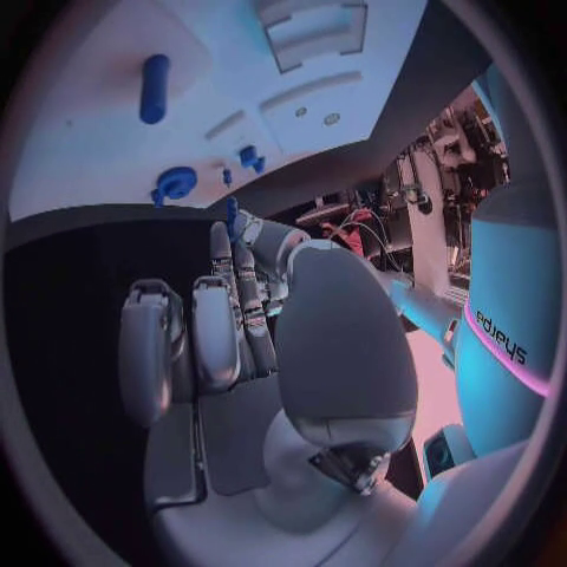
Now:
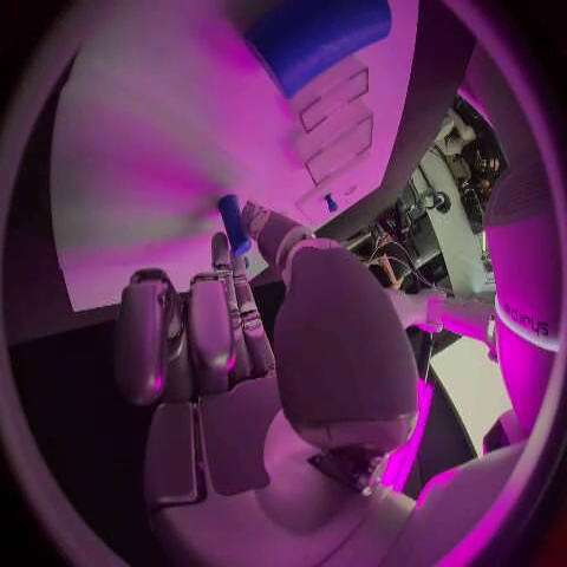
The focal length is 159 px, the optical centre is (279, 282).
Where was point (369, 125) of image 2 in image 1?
[361, 19]
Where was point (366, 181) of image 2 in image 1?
[352, 120]
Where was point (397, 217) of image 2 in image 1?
[378, 192]
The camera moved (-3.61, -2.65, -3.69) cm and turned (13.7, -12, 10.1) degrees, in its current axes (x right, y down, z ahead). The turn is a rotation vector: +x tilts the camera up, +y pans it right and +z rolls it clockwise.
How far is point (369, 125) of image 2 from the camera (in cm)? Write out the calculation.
Match in image 1: (361, 19)
Lens distortion: too large to triangulate
Depth: about 9.6 cm
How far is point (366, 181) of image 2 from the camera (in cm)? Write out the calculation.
Match in image 1: (352, 120)
Lens distortion: too large to triangulate
Depth: about 23.4 cm
